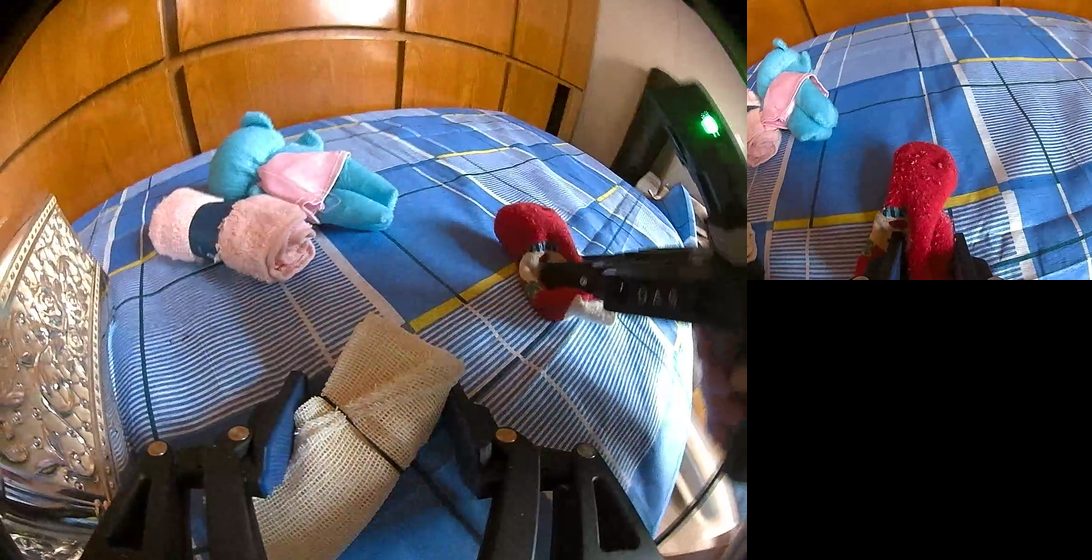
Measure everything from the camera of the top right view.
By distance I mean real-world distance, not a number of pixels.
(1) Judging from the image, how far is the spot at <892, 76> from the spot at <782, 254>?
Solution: Best guess: 19.5 centimetres.
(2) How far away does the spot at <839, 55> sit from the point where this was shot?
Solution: Maybe 29.3 centimetres.
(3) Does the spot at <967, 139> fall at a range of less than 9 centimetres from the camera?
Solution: no
